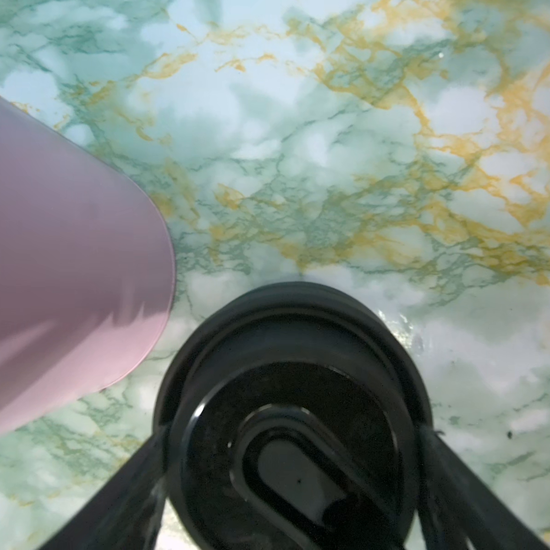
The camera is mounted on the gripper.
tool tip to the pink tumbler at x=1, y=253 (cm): 8.5
